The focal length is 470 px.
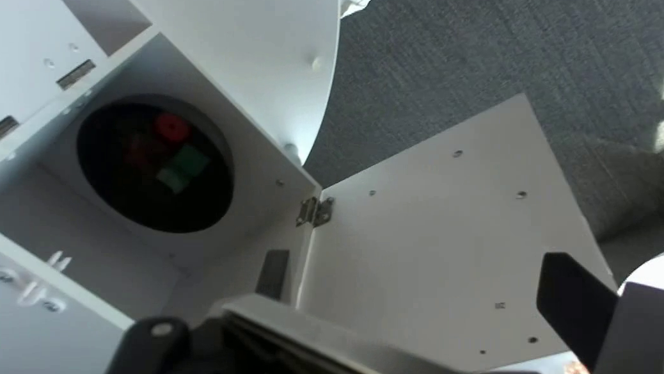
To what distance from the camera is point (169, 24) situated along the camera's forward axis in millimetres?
536

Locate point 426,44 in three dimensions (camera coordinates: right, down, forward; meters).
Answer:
(0.244, -0.368, 1.229)

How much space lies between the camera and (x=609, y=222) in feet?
4.823

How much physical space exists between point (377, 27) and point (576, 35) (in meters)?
0.485

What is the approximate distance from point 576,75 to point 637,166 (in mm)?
355

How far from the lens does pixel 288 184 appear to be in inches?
20.96

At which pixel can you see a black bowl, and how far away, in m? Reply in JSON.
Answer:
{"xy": [154, 175], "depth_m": 0.524}

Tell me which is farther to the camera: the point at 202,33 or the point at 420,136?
the point at 420,136

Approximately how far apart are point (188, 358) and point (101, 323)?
22.3 centimetres

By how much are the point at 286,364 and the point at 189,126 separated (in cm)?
43.4

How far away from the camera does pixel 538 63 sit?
121.2 centimetres

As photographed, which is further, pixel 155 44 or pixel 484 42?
pixel 484 42

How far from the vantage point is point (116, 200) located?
1.700 ft

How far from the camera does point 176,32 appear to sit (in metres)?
0.539

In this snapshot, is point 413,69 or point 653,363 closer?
point 653,363

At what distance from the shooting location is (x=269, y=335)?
97 millimetres

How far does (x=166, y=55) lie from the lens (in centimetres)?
46.0

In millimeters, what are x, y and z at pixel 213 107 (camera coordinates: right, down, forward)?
(-123, -82, 488)
